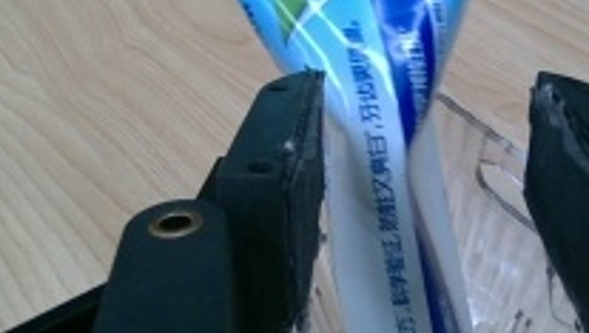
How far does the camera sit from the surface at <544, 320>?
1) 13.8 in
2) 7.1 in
2) 7.1 in
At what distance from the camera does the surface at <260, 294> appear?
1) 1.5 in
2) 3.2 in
2) 3.2 in
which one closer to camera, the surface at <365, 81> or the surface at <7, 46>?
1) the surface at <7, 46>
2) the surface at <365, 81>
2) the surface at <365, 81>
